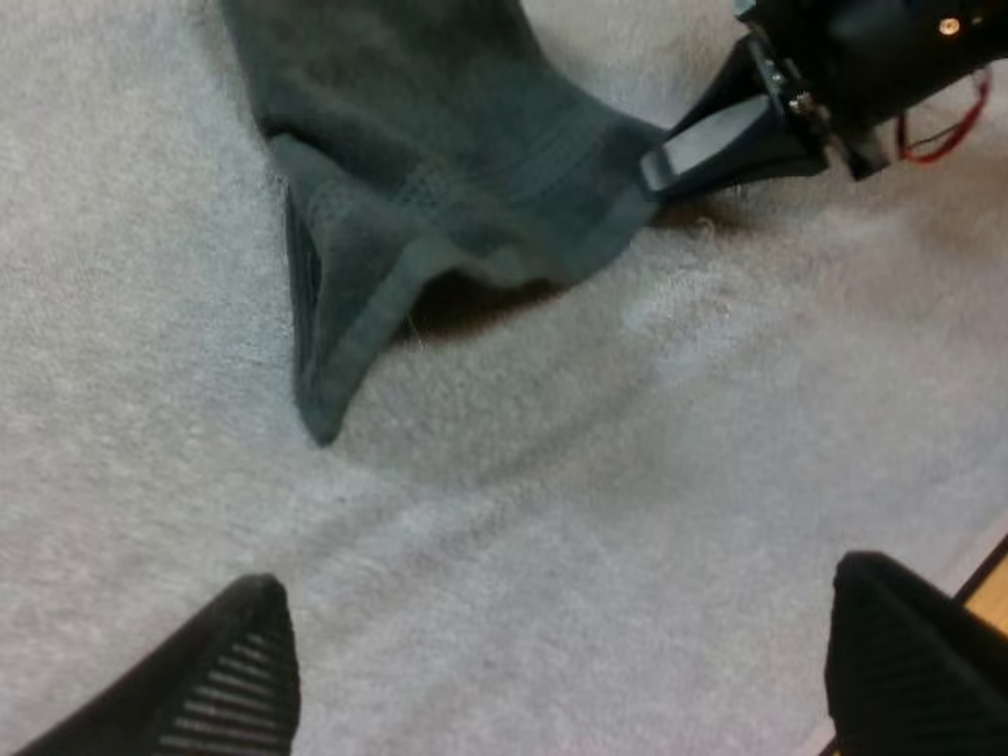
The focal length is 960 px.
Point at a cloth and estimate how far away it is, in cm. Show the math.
Pixel: (435, 148)
Opposite edges: (287, 219), (648, 150)
Size in pixels = sqrt((648 - 287)^2 + (219 - 150)^2) = 368 px
Physical size: about 17.6 cm
Distance = focal length * physical size / size in pixels = 960 * 17.6 / 368 = 45.9 cm
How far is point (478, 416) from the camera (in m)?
0.40
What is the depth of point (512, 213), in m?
0.44
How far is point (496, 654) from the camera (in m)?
0.35
